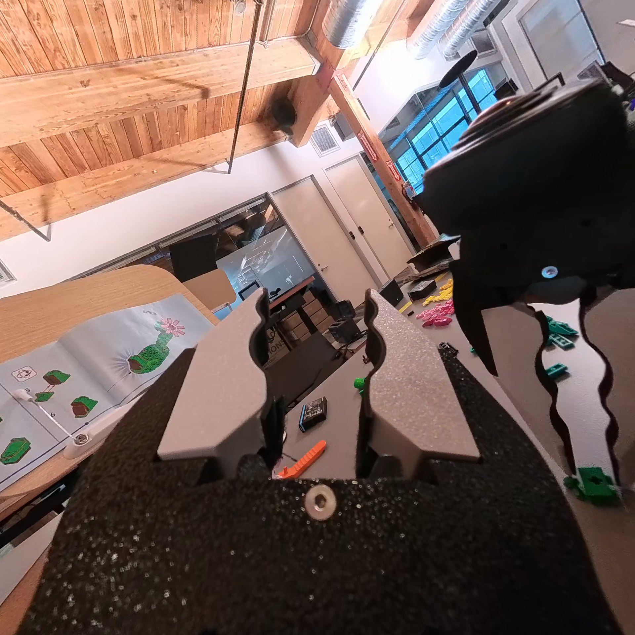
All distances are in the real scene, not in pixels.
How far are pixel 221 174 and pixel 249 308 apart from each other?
4717 mm

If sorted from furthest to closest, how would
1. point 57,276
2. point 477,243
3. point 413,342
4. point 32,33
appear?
1. point 57,276
2. point 32,33
3. point 477,243
4. point 413,342

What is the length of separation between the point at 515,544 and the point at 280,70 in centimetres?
429.5

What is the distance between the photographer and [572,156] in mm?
61

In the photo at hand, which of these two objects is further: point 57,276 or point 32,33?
point 57,276

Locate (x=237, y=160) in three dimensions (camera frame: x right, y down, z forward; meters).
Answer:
(-1.250, -2.461, 4.186)

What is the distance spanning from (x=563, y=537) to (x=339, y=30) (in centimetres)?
369.2

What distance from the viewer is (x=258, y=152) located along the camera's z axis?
4.343 metres

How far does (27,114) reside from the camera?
2.112 m

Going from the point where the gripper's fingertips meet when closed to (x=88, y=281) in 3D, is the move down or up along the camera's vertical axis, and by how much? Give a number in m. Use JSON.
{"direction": "up", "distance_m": 0.041}

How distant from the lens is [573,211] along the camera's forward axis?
11.8 cm

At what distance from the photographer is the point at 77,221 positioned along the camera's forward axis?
324.0 centimetres

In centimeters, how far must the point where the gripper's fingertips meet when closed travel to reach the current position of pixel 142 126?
426.1

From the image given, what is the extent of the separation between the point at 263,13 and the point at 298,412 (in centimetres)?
413.7

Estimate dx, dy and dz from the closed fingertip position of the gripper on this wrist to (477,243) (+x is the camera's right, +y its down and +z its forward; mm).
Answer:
(86, -25, -8)

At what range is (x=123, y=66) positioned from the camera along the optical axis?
2.433m

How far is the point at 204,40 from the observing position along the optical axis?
2.704m

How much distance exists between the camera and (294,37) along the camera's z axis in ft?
10.727

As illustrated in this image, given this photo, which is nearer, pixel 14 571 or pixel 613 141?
pixel 613 141

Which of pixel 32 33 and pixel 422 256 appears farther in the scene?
pixel 32 33

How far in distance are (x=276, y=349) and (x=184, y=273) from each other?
2791 millimetres

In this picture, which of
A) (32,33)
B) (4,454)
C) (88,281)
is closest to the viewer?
(4,454)

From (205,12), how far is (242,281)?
9.061ft

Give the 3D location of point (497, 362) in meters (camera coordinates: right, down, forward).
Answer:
(0.103, 0.026, 0.153)

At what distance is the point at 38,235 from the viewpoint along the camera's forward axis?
120.41 inches

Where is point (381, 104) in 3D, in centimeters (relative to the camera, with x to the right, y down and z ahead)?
(108.5, -362.0, 451.7)

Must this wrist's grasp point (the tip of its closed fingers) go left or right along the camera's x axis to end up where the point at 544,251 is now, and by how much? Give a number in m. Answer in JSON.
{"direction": "right", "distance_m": 0.108}
